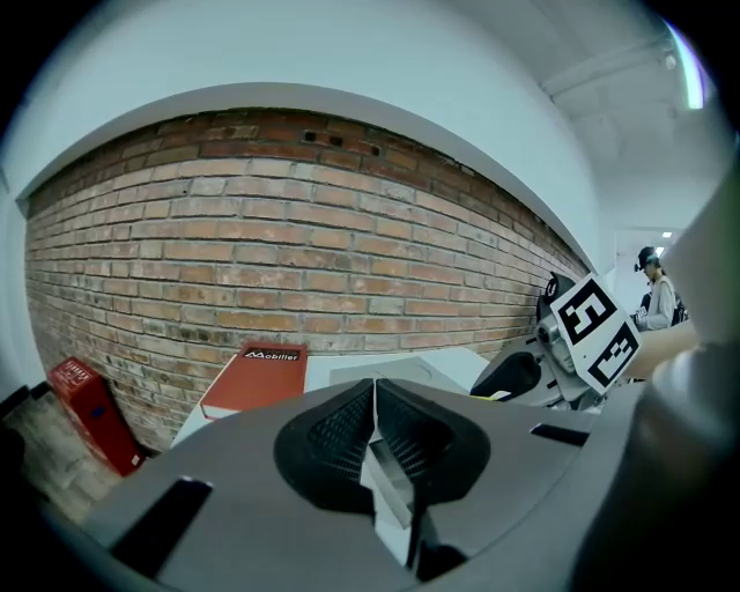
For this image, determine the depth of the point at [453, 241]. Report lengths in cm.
55.2 centimetres.
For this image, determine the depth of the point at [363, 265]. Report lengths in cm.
47.4 centimetres.
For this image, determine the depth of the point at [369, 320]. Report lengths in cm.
50.5 centimetres.
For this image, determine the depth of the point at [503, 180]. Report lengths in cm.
49.2 centimetres.
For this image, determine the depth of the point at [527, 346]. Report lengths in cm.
16.7 centimetres.
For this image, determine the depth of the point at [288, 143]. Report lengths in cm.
35.3 centimetres.
